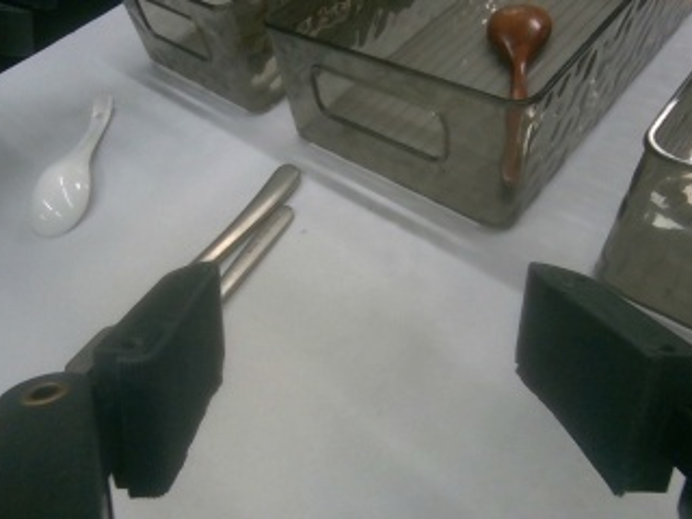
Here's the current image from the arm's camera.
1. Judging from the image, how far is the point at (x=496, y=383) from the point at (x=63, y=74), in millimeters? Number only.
432
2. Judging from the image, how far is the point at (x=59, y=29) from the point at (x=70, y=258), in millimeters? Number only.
328
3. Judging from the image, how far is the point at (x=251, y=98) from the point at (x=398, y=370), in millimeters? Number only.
212
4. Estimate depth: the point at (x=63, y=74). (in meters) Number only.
0.404
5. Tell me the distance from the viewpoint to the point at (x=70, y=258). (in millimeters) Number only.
272
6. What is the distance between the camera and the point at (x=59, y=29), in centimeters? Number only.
46.4
